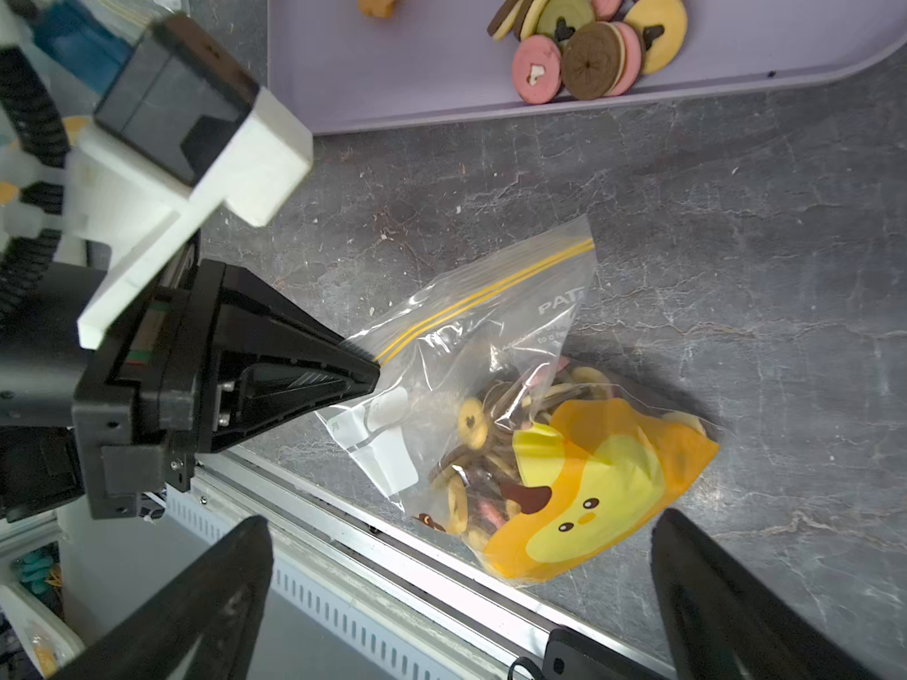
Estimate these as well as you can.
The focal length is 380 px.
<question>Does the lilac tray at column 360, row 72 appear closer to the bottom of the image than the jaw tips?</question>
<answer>no</answer>
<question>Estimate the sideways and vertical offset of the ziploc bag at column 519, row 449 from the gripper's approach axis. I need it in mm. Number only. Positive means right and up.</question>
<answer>[26, -27]</answer>
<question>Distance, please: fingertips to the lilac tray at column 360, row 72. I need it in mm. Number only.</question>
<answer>301</answer>
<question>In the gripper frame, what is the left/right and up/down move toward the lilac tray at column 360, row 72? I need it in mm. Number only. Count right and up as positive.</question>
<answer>[-73, 120]</answer>
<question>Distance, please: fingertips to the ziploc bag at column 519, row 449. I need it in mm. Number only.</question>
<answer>71</answer>
